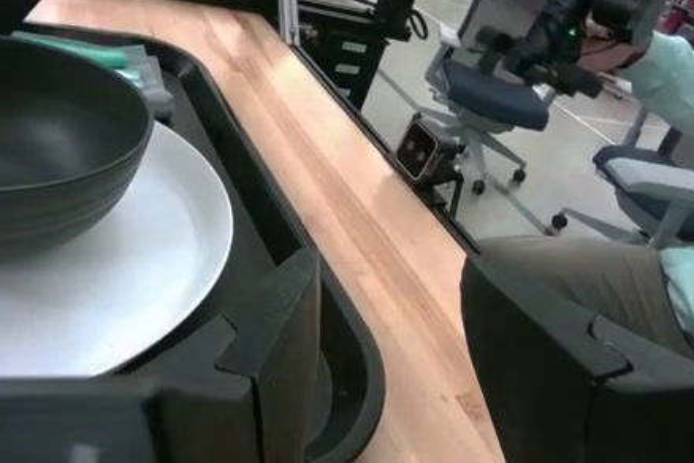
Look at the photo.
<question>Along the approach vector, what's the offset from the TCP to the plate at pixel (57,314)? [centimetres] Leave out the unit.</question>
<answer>11.8</answer>
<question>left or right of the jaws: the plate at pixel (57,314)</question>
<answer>left</answer>
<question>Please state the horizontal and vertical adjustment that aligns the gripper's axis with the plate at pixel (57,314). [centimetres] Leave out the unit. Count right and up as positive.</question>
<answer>-15.3, -9.3</answer>
